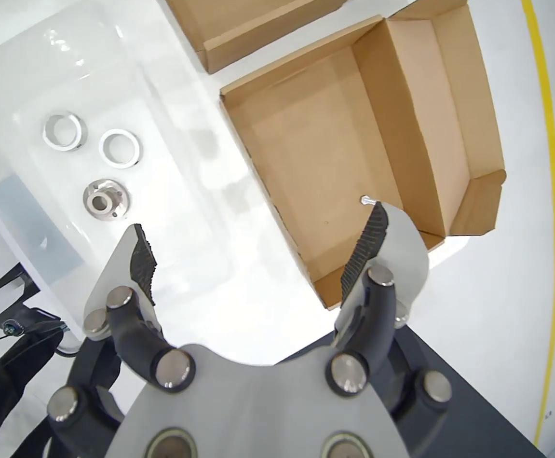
the depth at the flange at pixel [107, 201]?
A) 6.9 inches
B) 11.1 inches
B)
I want to know how far the small bolt at pixel [366, 201] is from the camera.
A) 14.6 inches
B) 2.8 inches
C) 8.5 inches
D) 4.9 inches
A)
Estimate the camera's range to the point at [263, 284].
A) 15.3 inches
B) 7.5 inches
A)
Next: the point at [3, 255] or the point at [46, 68], which is closer to the camera?
A) the point at [3, 255]
B) the point at [46, 68]
B)
Distance from the flange at pixel [107, 201] to the small bolt at pixel [366, 201]?
A) 14.6 inches
B) 4.1 inches
C) 7.8 inches
D) 27.6 inches
A)
What's the depth to the point at [300, 10]?
A) 5.9 inches
B) 9.0 inches
B)
Work out how far the point at [389, 297] is from the camera's viewpoint.
A) 6.2 inches
B) 4.4 inches
C) 3.1 inches
C)
How far from the point at [20, 98] is the point at [46, 68]?
A) 1.9 inches
B) 0.6 inches
C) 1.0 inches
D) 0.3 inches
A)
